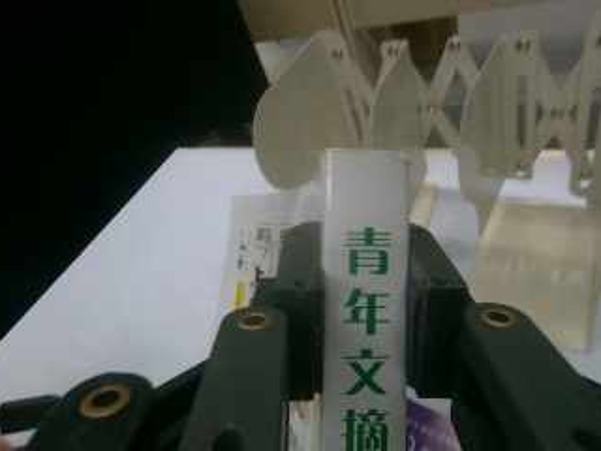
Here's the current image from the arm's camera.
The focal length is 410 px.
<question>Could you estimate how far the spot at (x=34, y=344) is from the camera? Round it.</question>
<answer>47 centimeters.</answer>
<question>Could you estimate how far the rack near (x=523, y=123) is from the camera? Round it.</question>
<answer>33 centimeters.</answer>
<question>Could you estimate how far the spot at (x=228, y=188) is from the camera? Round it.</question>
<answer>55 centimeters.</answer>
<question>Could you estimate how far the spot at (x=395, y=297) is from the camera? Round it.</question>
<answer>8 centimeters.</answer>
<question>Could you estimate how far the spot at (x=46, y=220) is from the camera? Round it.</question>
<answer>129 centimeters.</answer>
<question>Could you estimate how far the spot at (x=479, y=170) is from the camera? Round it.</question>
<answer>31 centimeters.</answer>
